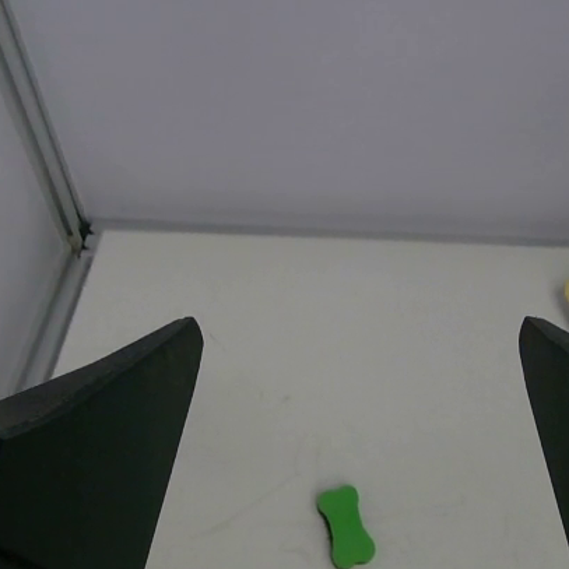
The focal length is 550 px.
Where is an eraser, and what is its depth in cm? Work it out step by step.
Pixel: (347, 527)
Endpoints: (332, 489), (357, 566)
Span in pixels = sqrt((357 - 332)^2 + (566 - 489)^2) = 81 px
Real span ≈ 7.3 cm
Distance from the camera = focal length * real span / span in pixels = 550 * 7.3 / 81 = 49.6 cm
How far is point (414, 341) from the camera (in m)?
0.697
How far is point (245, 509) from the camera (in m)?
0.538
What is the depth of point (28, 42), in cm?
59.3
